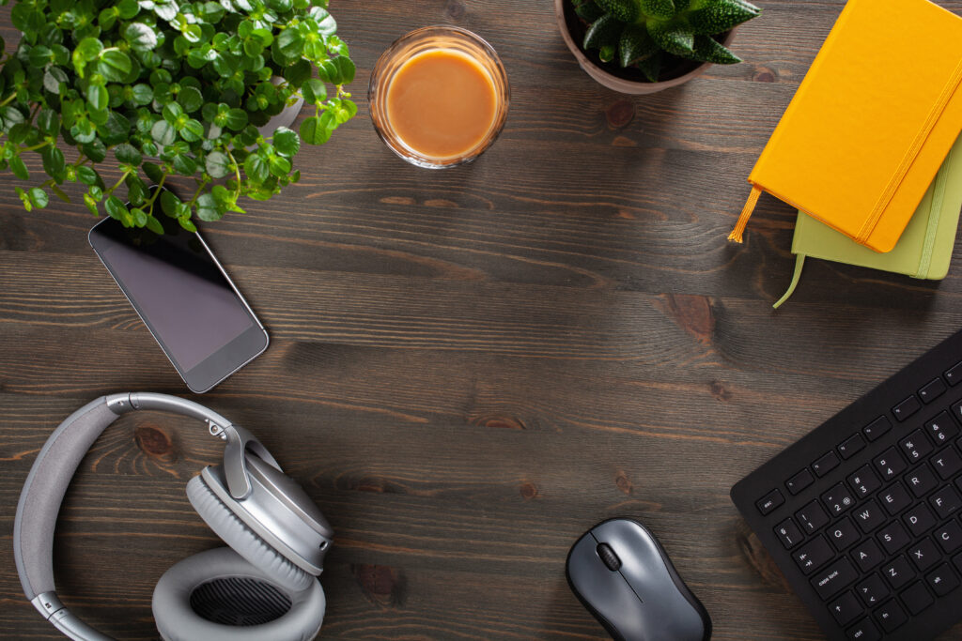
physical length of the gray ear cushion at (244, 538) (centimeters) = 8.7
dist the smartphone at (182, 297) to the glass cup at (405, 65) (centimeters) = 20.7
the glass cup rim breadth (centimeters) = 8.5
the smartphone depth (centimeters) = 50.8
